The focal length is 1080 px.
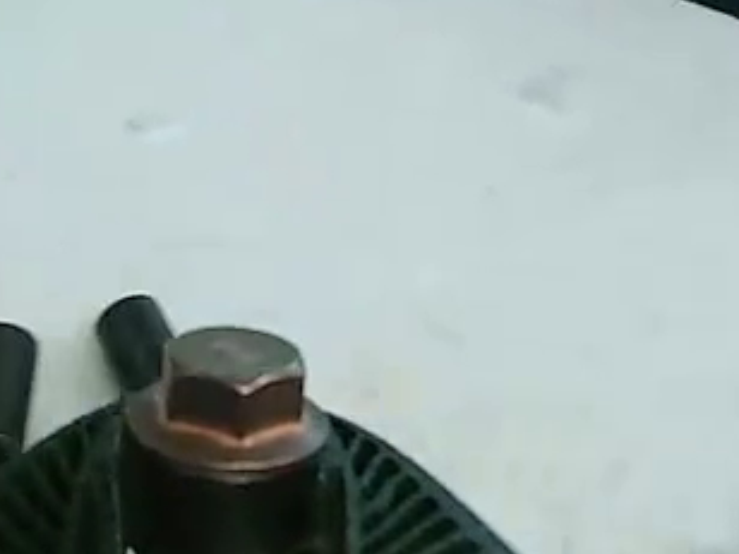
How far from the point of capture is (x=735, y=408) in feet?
0.981

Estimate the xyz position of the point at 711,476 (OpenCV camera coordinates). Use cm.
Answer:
(8.4, 4.9, 28.0)

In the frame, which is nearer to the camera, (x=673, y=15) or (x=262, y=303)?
(x=262, y=303)

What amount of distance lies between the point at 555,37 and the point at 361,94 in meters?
0.097

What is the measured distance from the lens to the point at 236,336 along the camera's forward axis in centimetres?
12.6

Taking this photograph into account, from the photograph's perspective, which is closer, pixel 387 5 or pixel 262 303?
pixel 262 303

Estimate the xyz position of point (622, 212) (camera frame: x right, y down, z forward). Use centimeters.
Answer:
(8.0, -2.1, 35.5)

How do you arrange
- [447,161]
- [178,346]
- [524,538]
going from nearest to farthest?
[178,346]
[524,538]
[447,161]

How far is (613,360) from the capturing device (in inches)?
12.00

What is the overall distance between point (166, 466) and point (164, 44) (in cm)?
30.5

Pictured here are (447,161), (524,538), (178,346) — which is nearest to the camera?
(178,346)

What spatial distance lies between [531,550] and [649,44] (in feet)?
0.834

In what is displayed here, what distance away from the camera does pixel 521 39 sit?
0.432 m

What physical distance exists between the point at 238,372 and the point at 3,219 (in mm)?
216

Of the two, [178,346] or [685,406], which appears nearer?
[178,346]

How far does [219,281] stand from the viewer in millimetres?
304

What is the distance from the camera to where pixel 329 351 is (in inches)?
11.42

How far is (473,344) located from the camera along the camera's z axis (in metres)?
0.300

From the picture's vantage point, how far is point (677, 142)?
1.286 ft

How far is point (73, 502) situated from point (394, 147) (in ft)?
0.873

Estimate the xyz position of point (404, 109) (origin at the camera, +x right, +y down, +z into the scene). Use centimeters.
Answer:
(1.2, -5.9, 38.3)

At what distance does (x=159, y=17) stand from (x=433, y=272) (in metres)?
0.165

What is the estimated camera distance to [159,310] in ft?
0.902
